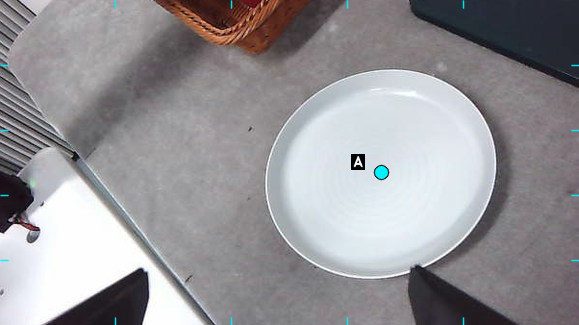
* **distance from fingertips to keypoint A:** 25.9 centimetres.
